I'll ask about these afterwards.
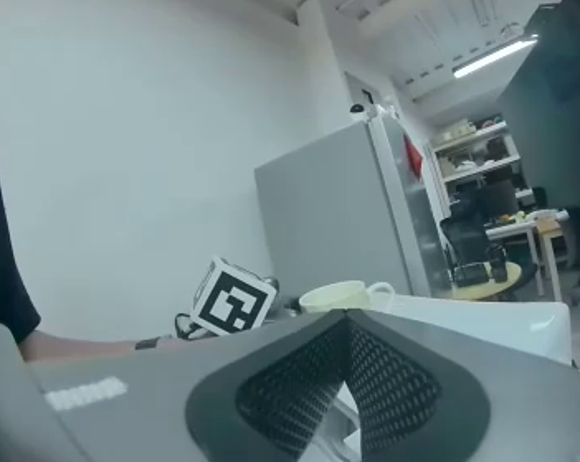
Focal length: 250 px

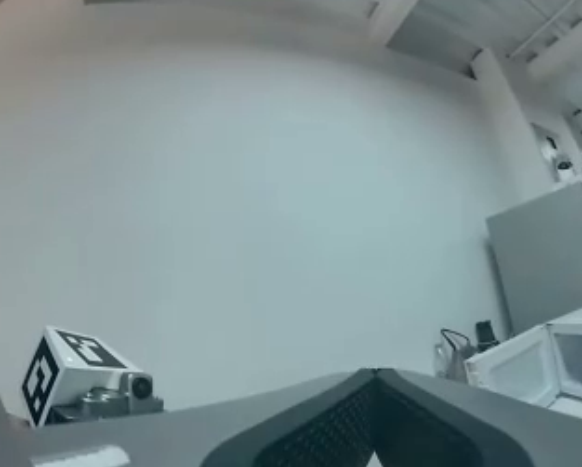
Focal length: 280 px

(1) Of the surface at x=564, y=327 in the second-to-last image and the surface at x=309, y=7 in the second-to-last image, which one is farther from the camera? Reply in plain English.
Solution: Looks like the surface at x=309, y=7 in the second-to-last image.
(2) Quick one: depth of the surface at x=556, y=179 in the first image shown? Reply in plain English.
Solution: It's roughly 2.3 ft from the lens.
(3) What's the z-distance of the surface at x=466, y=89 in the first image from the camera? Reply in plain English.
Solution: Roughly 8.1 ft.
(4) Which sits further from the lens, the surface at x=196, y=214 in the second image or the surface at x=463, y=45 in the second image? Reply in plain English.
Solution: The more distant is the surface at x=463, y=45 in the second image.
